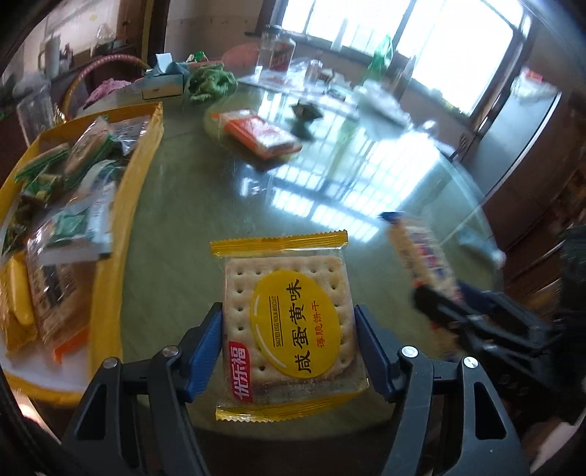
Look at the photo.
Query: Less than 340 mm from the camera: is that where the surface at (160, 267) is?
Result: yes
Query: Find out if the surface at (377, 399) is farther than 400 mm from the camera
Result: no
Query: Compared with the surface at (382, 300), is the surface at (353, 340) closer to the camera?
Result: yes
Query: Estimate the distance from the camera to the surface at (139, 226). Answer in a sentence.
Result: The z-distance from the camera to the surface at (139, 226) is 198 mm.
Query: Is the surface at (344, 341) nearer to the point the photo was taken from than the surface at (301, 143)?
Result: yes
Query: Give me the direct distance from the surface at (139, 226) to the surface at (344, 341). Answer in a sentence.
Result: distance from the surface at (139, 226) to the surface at (344, 341) is roughly 219 mm
